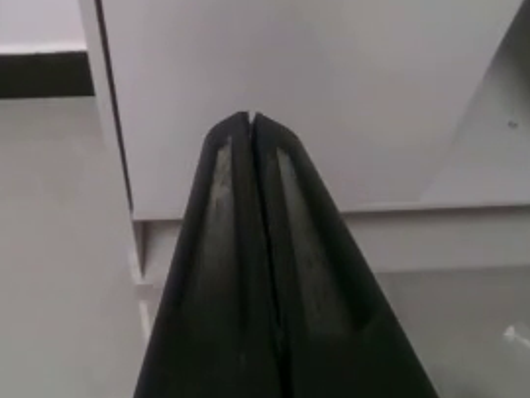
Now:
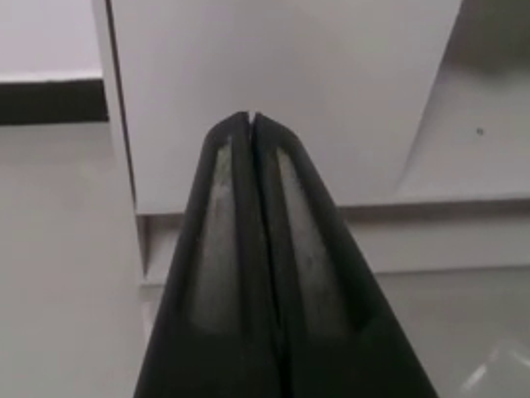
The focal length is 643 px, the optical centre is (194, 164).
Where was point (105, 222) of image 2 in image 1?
[98, 211]
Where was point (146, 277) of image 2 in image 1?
[143, 276]
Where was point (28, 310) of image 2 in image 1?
[16, 310]
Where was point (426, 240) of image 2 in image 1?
[446, 235]
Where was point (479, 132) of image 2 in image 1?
[514, 125]
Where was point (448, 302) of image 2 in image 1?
[467, 304]
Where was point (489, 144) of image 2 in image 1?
[524, 139]
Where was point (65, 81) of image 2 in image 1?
[54, 53]
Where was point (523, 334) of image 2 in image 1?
out of view
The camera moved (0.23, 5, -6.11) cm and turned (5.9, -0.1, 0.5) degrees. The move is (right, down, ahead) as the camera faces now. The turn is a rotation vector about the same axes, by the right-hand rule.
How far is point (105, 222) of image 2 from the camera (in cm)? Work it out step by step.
Same point in image 1: (98, 211)
Lens distortion: small
Without the rotation = (98, 211) rotated by (-5.9, 0.1, -0.5) degrees = (99, 279)
Disparity in y = 279 - 222 = 57 px
Pixels from centre = 279 - 164 = 115 px
Depth = (focal length × move down - pixels from centre × move ahead) / disparity = (643 × 5 - 115 × (-6.11)) / 57 = (3215 - (-702.65)) / 57 = 3917.65 / 57 = 68.7 cm
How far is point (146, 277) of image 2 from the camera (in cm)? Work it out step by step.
Same point in image 1: (143, 276)
Lens distortion: small
Without the rotation = (143, 276) rotated by (-5.9, 0.1, -0.5) degrees = (144, 346)
Disparity in y = 346 - 277 = 69 px
Pixels from centre = 346 - 164 = 182 px
Depth = (focal length × move down - pixels from centre × move ahead) / disparity = (643 × 5 - 182 × (-6.11)) / 69 = (3215 - (-1112.02)) / 69 = 4327.02 / 69 = 62.7 cm
